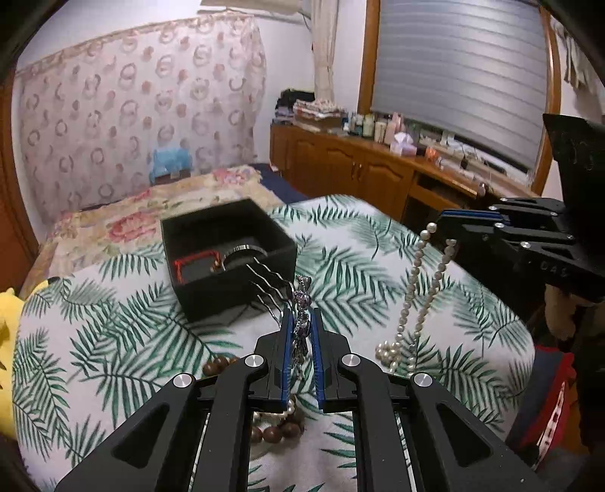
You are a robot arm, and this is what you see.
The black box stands 0.056m high.
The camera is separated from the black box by 0.197m.
